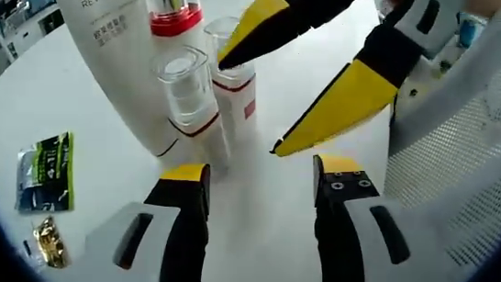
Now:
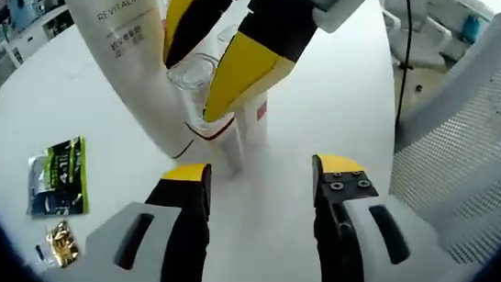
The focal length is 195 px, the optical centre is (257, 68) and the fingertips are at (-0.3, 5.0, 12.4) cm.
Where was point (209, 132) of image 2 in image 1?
[191, 128]
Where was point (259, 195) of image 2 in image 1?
[249, 194]
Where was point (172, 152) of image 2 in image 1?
[157, 149]
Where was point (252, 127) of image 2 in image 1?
[240, 125]
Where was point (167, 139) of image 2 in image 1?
[151, 136]
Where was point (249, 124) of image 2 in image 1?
[236, 122]
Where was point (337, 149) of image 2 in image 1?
[330, 149]
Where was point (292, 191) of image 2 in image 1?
[284, 191]
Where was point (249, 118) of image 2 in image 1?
[236, 116]
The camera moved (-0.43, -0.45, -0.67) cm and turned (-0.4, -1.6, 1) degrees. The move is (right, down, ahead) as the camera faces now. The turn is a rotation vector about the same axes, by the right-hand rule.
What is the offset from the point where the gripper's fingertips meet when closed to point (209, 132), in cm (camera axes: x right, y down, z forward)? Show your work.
Same point in image 1: (191, 128)
Lens distortion: small
Corrected for the turn = (191, 128) rotated by (0.4, 1.6, -1) degrees = (198, 127)
Parallax in x = 198 - 209 = -11 px
Pixels from centre = 198 - 257 = -59 px
Depth = (focal length * move right - pixels from centre * move ahead) / parallax = (195 * (-0.43) - (-59) * (-0.67)) / (-11) = (-83.85 - 39.53) / (-11) = -123.38 / (-11) = 11.2 cm
Right of the camera: about -3.0 cm
Down from the camera: about 3.9 cm
From the fingertips = (right, down, depth) - fingertips = (-3.0, 3.9, 11.2) - (-0.3, 5.0, 12.4) = (-2.7, -1.1, -1.2) cm
Between the fingers? maybe
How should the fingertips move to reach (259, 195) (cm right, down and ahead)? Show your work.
Same point in image 1: (249, 194)
Lens distortion: too large to triangulate
Estimated depth: about 15.0 cm
Right of the camera: about 0.1 cm
Down from the camera: about 11.5 cm
From the fingertips = (right, down, depth) - fingertips = (0.1, 11.5, 15.0) - (-0.3, 5.0, 12.4) = (0.4, 6.5, 2.6) cm
Between the fingers? no
